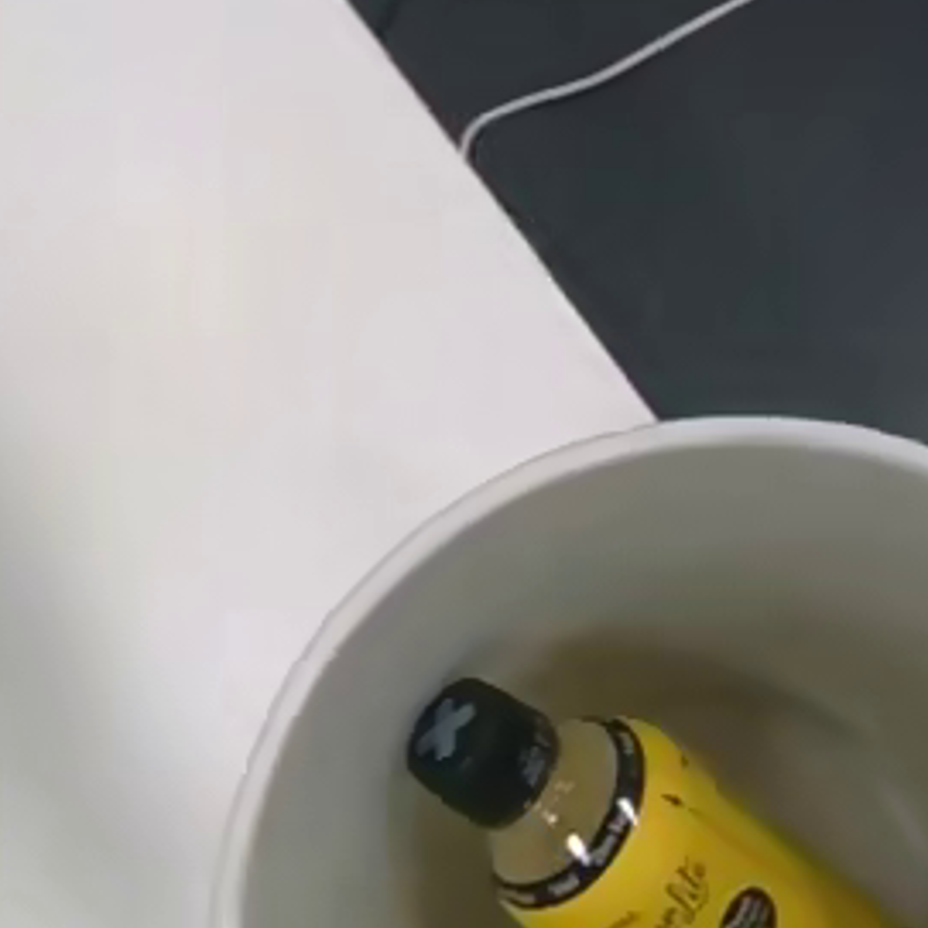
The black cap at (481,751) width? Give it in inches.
1.4 inches wide.
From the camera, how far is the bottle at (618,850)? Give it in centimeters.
The bottle at (618,850) sits about 33.1 centimeters away.
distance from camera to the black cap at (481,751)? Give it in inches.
Its depth is about 12.9 inches.
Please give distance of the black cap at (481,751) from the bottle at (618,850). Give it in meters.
I'd say 0.042 meters.
